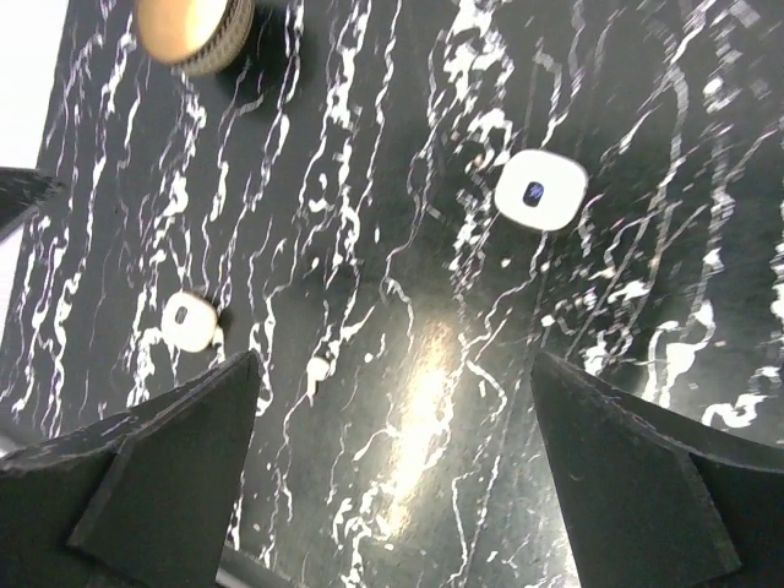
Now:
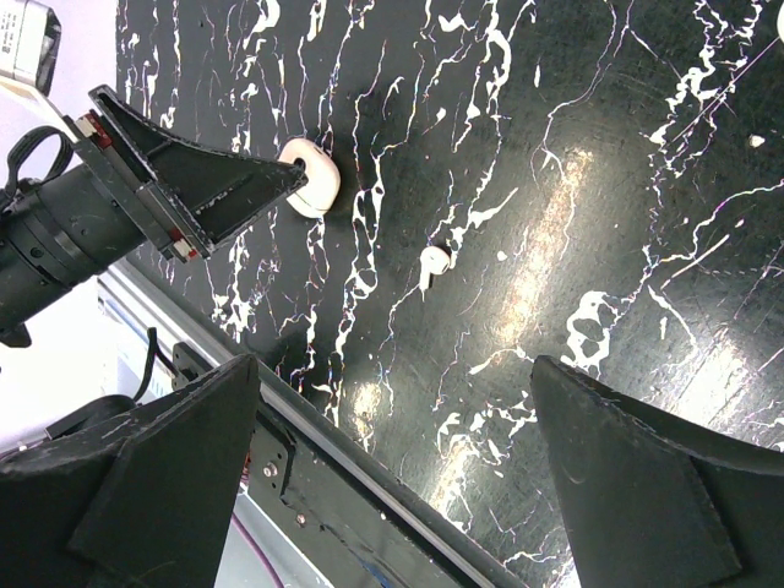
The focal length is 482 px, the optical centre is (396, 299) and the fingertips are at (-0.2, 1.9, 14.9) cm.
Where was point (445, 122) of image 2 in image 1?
[318, 269]
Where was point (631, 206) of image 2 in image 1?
[446, 310]
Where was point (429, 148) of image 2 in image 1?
[308, 287]
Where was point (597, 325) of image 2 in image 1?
[440, 396]
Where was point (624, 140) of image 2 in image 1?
[434, 270]
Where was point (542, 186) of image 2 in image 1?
[389, 304]
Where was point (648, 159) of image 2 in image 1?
[450, 280]
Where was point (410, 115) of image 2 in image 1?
[292, 266]
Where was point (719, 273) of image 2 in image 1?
[505, 345]
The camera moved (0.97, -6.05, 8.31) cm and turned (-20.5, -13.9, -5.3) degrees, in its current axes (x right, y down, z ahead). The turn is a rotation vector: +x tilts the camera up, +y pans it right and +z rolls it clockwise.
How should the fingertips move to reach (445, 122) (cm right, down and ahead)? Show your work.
Same point in image 1: (318, 269)
Lens distortion: small
Without the rotation = (318, 269) rotated by (20.5, 13.9, 5.3) degrees = (447, 82)
Disparity in y = 82 - 122 = -40 px
Pixels from centre = 82 - 299 = -217 px
Depth = (focal length × move down - pixels from centre × move ahead) / disparity = (482 × (-6.05) - (-217) × 8.31) / (-40) = (-2916.1 - (-1803.27)) / (-40) = -1112.83 / (-40) = 27.8 cm
Right of the camera = (x - centre x) × depth / focal length = (445 - 396) × 27.8 / 482 = 2.8 cm
Down from the camera = (y - centre y) × depth / focal length = (122 - 299) × 27.8 / 482 = -10.2 cm
From the fingertips = (right, down, depth) - fingertips = (2.8, -10.2, 27.8) - (-0.2, 1.9, 14.9) = (3.0, -12.1, 12.9) cm
Would closing now pinch that exact spot? no
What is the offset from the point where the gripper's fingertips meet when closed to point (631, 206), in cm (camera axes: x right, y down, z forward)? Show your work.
Same point in image 1: (446, 310)
Lens distortion: small
Without the rotation = (446, 310) rotated by (20.5, 13.9, 5.3) degrees = (585, 137)
Disparity in y = 137 - 206 = -69 px
Pixels from centre = 137 - 299 = -162 px
Depth = (focal length × move down - pixels from centre × move ahead) / disparity = (482 × (-6.05) - (-162) × 8.31) / (-69) = (-2916.1 - (-1346.22)) / (-69) = -1569.88 / (-69) = 22.8 cm
Right of the camera = (x - centre x) × depth / focal length = (631 - 396) × 22.8 / 482 = 11.1 cm
Down from the camera = (y - centre y) × depth / focal length = (206 - 299) × 22.8 / 482 = -4.4 cm
From the fingertips = (right, down, depth) - fingertips = (11.1, -4.4, 22.8) - (-0.2, 1.9, 14.9) = (11.3, -6.3, 7.9) cm
Would closing now pinch that exact spot? no
